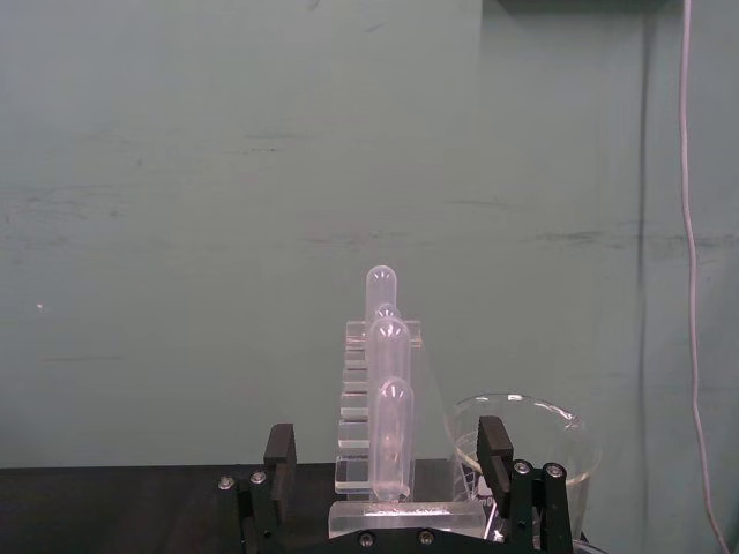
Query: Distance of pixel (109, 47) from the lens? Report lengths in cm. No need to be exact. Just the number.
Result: 56
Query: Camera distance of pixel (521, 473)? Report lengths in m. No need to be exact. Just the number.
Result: 0.13
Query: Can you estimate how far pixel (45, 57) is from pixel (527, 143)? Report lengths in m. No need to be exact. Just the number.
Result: 0.62
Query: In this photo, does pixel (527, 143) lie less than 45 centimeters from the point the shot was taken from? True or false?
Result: False.
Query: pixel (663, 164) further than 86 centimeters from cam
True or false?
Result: False.
